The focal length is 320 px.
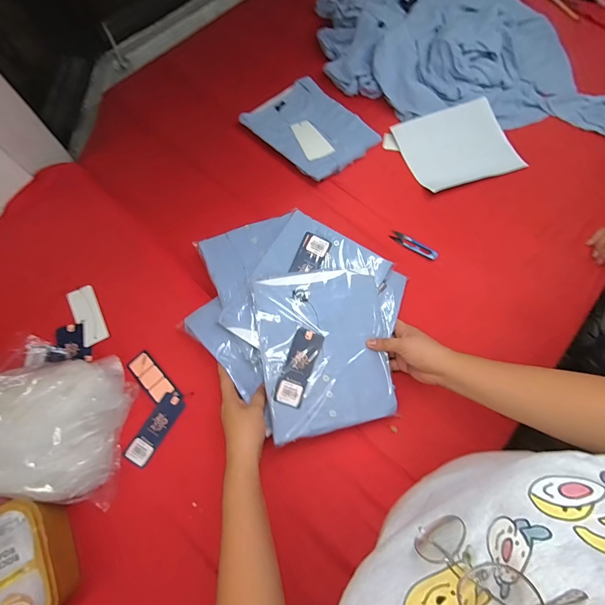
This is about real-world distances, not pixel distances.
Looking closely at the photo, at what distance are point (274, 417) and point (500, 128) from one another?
32.91 inches

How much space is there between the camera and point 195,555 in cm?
50.9

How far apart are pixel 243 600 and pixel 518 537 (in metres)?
0.295

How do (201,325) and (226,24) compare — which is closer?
(201,325)

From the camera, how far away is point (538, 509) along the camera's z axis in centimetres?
23.7

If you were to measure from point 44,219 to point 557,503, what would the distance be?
94.9cm

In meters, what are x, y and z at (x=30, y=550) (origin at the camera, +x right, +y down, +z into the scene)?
(-0.371, 0.338, 0.443)

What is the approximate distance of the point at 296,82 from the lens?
81.5cm

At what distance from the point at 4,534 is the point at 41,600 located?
0.100 meters

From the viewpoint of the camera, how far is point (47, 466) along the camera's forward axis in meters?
0.489

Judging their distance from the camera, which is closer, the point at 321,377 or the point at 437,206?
the point at 321,377

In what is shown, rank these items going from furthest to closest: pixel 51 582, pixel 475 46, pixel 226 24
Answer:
1. pixel 226 24
2. pixel 475 46
3. pixel 51 582

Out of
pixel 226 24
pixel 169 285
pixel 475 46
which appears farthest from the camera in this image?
pixel 226 24

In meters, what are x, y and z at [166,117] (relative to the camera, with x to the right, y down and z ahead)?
(-0.335, -0.454, 0.798)

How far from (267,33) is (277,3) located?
0.146 meters

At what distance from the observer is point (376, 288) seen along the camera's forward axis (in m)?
0.583

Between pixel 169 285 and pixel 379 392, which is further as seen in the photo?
pixel 169 285

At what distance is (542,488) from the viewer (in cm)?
25.0

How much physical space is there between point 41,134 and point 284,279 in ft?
2.290

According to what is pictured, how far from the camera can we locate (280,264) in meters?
0.584

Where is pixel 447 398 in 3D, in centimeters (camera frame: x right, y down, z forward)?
(24.3, 16.2, 54.6)

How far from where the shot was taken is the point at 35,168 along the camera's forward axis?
72.5 centimetres

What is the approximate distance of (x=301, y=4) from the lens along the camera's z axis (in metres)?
0.979
